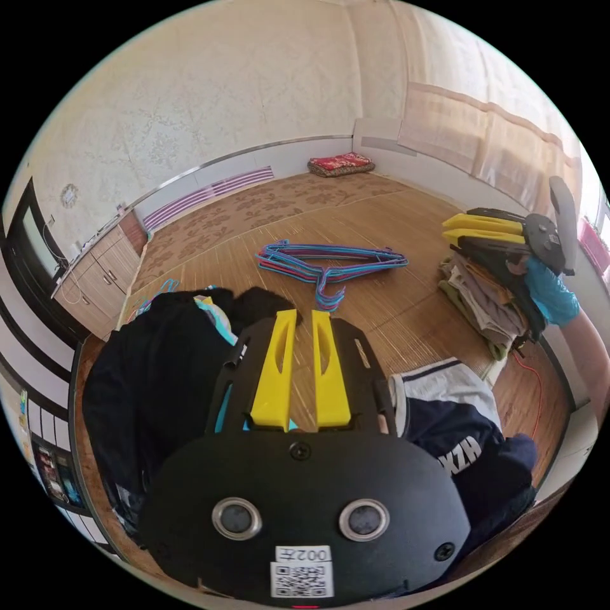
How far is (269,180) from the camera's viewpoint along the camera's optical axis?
4.762 ft

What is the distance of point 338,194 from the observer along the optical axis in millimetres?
1044

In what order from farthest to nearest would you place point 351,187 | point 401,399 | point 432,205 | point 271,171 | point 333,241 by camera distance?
point 271,171 > point 351,187 > point 432,205 > point 333,241 > point 401,399

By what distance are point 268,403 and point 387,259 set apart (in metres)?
0.564

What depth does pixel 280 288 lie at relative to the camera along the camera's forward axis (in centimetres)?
56.0

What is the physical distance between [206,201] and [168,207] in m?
0.362

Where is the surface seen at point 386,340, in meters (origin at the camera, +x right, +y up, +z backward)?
(0.193, -0.077, -0.411)

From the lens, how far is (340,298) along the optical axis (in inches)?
17.38

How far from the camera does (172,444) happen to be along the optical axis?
0.223 m

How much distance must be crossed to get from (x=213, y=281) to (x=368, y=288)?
0.559 metres

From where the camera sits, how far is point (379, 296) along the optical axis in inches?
19.62

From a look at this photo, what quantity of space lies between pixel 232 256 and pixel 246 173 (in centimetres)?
121.2

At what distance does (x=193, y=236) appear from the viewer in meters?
0.946

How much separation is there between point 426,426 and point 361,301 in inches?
13.96

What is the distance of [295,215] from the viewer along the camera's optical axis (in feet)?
2.912

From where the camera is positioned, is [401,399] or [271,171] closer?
[401,399]

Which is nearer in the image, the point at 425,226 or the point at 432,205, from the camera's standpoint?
the point at 425,226

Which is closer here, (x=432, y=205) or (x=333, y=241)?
(x=333, y=241)

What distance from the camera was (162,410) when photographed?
0.258 metres

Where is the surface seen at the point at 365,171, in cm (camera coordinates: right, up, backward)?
(55.8, 134.3, -138.9)

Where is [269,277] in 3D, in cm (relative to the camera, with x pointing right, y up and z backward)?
(-13.0, 10.7, -59.6)

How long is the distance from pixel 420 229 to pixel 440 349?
62.9 centimetres

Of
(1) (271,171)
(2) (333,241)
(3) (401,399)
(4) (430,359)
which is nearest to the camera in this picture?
(3) (401,399)
